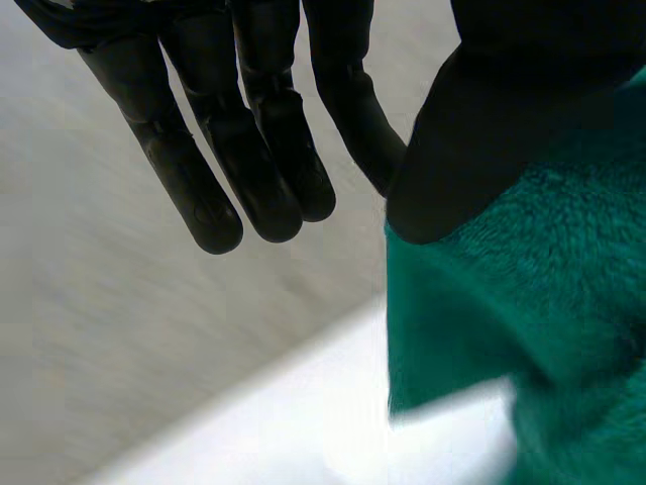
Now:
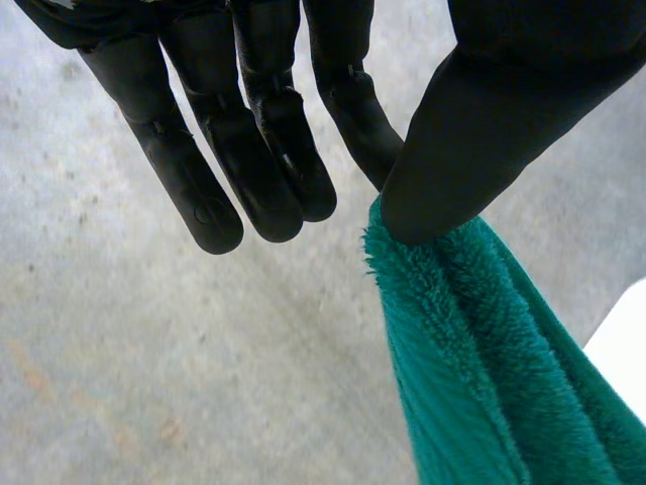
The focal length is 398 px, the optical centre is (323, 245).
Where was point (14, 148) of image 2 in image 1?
out of view
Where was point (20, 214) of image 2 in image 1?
out of view
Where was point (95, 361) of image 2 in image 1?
out of view
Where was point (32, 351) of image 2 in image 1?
out of view
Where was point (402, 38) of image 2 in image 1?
out of view
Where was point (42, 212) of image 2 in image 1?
out of view
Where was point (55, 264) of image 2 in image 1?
out of view
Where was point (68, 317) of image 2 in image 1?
out of view
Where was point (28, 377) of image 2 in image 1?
out of view
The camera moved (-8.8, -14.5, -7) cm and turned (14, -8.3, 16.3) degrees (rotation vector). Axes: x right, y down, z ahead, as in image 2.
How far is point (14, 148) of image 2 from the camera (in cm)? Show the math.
Same point in image 1: out of view, so can't triangulate
Depth ≈ 67.0 cm
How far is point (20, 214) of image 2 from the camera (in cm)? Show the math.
Same point in image 1: out of view, so can't triangulate
Depth ≈ 63.9 cm
